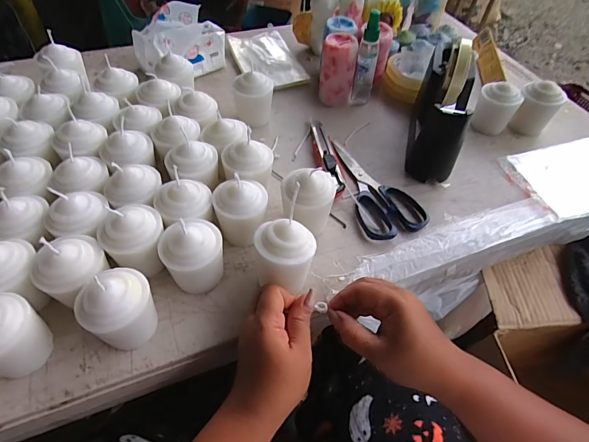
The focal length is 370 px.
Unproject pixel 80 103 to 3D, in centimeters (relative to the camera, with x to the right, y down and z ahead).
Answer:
(-26.2, -14.3, 45.3)

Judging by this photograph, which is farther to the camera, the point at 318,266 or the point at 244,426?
the point at 318,266

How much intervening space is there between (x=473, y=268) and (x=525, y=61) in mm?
2435

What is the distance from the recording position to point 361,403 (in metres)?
0.46

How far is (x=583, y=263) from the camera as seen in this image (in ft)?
1.70

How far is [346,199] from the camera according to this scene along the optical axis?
0.46 metres

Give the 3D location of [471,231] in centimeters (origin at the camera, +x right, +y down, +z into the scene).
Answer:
(21.1, 1.2, 44.0)

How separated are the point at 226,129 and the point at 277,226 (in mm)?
164

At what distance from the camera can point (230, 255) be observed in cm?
40.8

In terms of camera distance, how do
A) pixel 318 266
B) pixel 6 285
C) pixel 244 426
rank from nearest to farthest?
pixel 244 426
pixel 6 285
pixel 318 266

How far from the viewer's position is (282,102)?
1.969 ft

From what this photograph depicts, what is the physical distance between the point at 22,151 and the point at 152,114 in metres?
0.15

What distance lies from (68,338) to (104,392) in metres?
0.06

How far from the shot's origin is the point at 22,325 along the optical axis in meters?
0.29

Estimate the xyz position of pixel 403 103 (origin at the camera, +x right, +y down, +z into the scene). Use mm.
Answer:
(176, -190, 600)

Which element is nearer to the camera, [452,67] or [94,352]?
[94,352]

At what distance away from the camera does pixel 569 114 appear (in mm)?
593

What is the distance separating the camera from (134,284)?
0.31 m

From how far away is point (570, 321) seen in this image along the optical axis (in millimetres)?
495

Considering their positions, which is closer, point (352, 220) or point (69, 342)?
point (69, 342)

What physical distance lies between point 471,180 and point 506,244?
0.329ft

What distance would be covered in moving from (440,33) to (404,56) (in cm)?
11.2

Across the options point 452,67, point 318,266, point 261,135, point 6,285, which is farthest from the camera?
point 261,135
